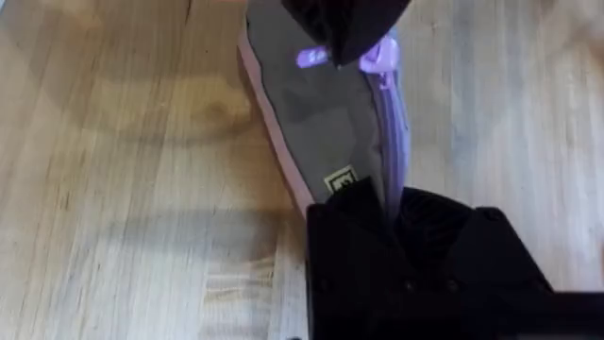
Would you say the bag at (316, 123) sits under 8.1cm away from the camera?
Answer: Nope.
which one closer to camera, the surface at (23, 230) or the surface at (366, 228)? Reply in plain English.
Answer: The surface at (366, 228) is nearer the lens.
If you measured from the camera, how much farther would the surface at (348, 92) be than the surface at (372, 220)? Reply in plain English.
Answer: That's about 2.9cm.
Who's closer to the camera, the surface at (287, 290) or the surface at (334, 87)? Reply in plain English.
Answer: The surface at (334, 87).
I'd like the distance from the camera to the surface at (219, 123). Reply in plain English.
Answer: Roughly 26.3cm from the viewpoint.
The bag at (316, 123) to the surface at (287, 290), how far? Reply in plain English.
Answer: Estimated: 12.3cm.
